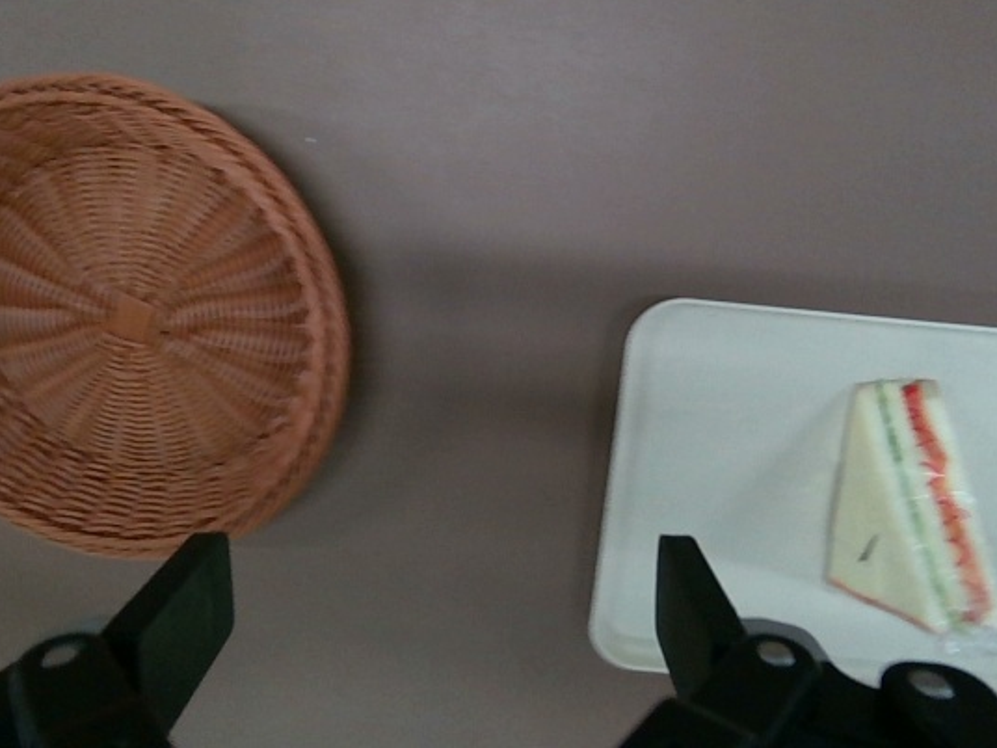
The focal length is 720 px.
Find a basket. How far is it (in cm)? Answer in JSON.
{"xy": [129, 333], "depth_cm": 46.4}
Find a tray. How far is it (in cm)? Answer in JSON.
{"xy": [735, 389], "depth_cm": 46.2}
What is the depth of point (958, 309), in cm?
44.4
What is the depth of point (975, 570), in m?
0.38
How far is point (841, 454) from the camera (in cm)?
46.8
